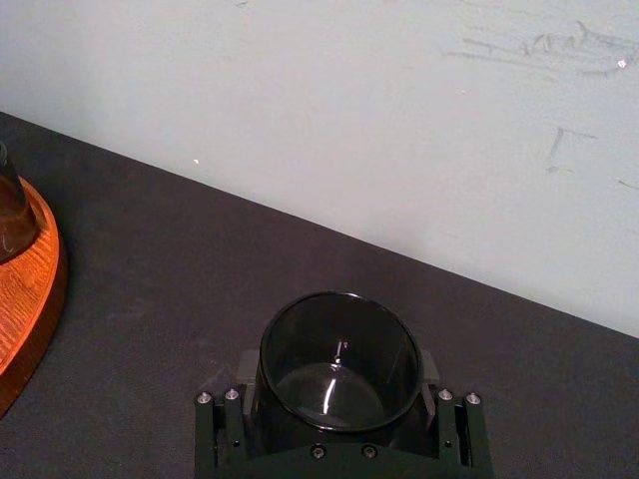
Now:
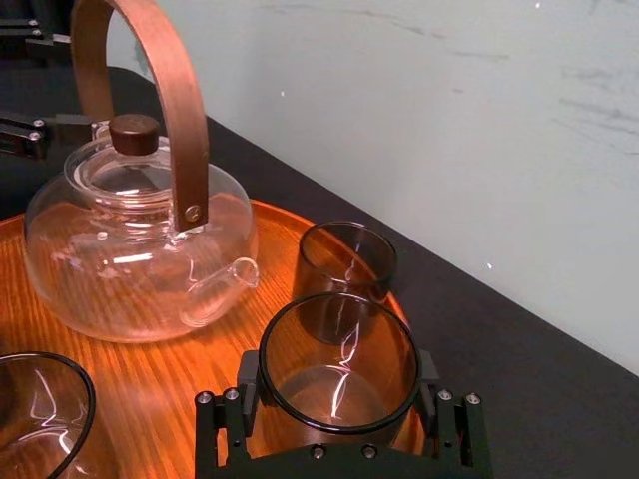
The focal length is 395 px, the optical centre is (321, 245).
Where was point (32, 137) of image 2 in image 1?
out of view
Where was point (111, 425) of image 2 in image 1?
out of view
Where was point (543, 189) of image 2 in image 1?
[193, 70]
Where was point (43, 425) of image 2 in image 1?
out of view
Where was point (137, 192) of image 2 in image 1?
out of view
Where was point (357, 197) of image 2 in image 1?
[56, 128]
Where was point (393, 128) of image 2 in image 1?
[45, 34]
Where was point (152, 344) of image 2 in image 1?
out of view
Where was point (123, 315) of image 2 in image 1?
out of view
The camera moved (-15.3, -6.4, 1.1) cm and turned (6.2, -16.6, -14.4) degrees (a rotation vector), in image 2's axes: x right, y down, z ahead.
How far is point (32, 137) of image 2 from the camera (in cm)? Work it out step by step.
Same point in image 1: out of view, so can't triangulate
Depth ≈ 22.4 cm
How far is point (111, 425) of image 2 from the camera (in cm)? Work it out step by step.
Same point in image 1: out of view, so can't triangulate
Depth ≈ 20.6 cm
